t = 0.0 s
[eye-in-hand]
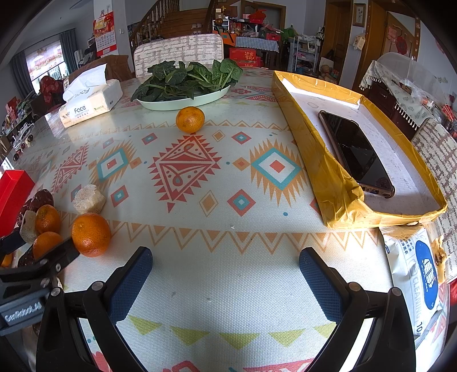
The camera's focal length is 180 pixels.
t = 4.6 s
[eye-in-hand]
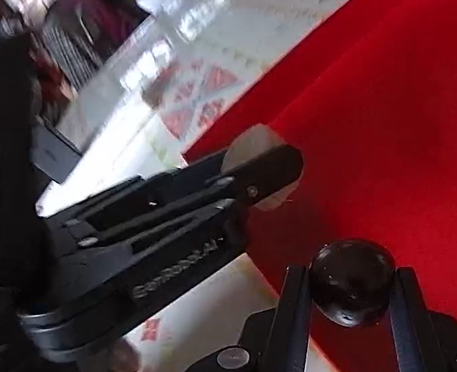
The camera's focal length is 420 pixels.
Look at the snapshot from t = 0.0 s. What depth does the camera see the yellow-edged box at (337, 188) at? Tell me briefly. Depth: 107 millimeters.
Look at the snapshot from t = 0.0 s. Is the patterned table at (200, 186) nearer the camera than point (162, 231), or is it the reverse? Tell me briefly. Should be point (162, 231).
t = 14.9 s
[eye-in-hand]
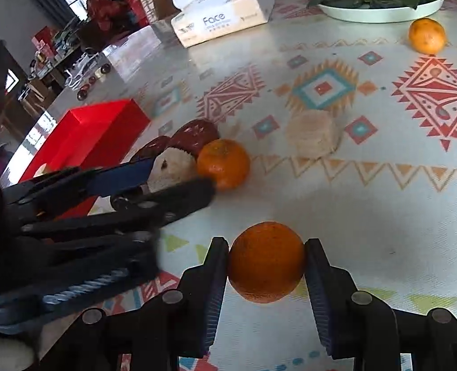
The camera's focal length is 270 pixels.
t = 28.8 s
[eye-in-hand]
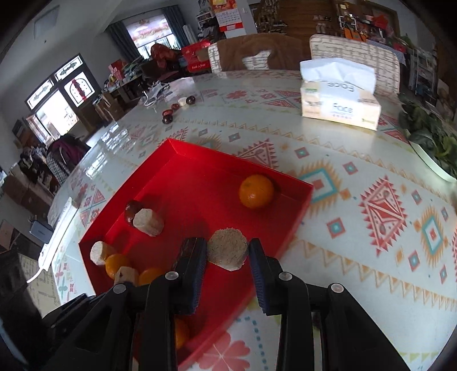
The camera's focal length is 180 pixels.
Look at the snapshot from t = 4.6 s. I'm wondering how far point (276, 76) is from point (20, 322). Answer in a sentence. My estimate is 235 millimeters.
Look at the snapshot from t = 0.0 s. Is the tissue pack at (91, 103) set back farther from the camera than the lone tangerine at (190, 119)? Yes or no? yes
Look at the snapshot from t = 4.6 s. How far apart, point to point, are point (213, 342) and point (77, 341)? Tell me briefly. ~130 millimeters
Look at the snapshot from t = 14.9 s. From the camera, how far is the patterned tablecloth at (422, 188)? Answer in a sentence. The camera is 118 millimeters from the patterned tablecloth at (422, 188).
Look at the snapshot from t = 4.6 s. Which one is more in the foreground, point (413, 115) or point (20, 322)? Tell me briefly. Should be point (20, 322).
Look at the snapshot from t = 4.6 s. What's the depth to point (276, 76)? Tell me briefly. About 292 millimeters from the camera.
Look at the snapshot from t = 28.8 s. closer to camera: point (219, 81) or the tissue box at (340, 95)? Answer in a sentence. The closer one is the tissue box at (340, 95).
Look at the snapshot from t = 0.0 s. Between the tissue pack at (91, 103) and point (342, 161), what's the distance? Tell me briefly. Straight line: 429 millimeters.
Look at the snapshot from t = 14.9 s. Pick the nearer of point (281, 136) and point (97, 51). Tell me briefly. Point (281, 136).
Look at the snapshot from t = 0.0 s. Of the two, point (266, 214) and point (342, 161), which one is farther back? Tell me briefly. Point (342, 161).
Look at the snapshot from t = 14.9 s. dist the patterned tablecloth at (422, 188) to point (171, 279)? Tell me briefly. 156 millimeters or so.
